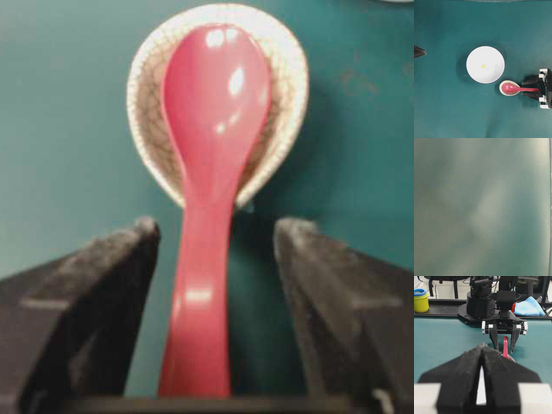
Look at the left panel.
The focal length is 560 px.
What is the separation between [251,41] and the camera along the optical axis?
209 millimetres

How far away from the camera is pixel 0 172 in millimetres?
218

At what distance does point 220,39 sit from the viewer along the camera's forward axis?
0.699 feet

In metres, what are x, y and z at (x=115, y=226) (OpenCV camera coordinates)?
(-0.033, 0.007, 0.202)

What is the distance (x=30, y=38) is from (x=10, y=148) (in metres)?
0.061

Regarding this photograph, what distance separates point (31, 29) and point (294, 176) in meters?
0.141

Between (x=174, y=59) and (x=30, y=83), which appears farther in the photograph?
(x=30, y=83)

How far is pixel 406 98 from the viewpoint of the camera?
222 millimetres

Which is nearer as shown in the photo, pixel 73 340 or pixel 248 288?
pixel 73 340

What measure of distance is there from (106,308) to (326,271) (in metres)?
0.045

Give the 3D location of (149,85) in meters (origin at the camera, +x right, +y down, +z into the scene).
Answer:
(-0.021, -0.044, 0.206)

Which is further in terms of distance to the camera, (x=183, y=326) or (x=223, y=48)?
(x=223, y=48)

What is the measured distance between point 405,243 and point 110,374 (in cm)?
11.5

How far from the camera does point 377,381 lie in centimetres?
8.9

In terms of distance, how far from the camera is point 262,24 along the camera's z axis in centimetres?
20.9

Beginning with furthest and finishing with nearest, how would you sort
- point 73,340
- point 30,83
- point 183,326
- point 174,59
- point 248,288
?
point 30,83 > point 174,59 > point 248,288 > point 183,326 > point 73,340

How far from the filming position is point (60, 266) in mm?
111

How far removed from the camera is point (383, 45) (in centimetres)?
23.8

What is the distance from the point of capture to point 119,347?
0.415 ft

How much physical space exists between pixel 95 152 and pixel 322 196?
8.9 cm

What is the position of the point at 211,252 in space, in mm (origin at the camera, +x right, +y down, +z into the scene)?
(1, 12, 154)

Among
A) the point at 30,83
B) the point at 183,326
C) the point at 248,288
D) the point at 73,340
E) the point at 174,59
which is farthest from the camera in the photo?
the point at 30,83

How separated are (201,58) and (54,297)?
14.0 centimetres
